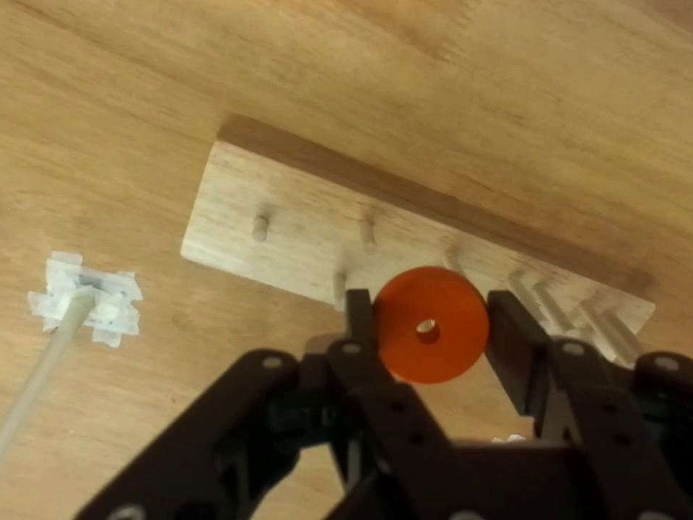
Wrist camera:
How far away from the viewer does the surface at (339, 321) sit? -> 10.2 in
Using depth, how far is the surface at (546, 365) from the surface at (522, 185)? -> 4.9 in
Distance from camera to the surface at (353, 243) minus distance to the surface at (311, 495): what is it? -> -3.3 in
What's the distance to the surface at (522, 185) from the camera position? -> 9.1 in
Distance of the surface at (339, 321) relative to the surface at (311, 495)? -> 5.0 in
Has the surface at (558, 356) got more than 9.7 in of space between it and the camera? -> no
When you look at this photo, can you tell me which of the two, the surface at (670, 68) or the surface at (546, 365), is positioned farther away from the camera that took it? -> the surface at (670, 68)
